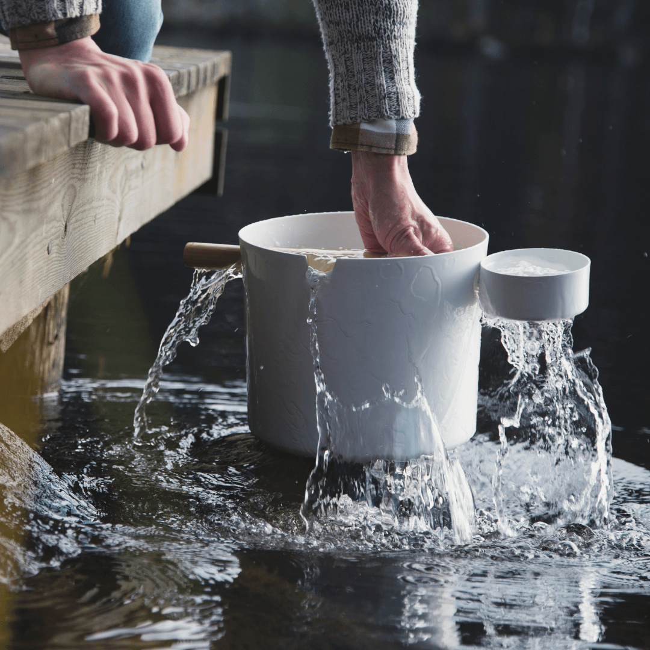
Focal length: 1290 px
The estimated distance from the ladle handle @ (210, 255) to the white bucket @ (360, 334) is 0.21 m.
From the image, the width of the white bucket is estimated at 0.24 m.
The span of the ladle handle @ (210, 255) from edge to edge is 0.03 m.
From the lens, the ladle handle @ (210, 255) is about 1.27 m away.
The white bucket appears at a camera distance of 1.14 m.
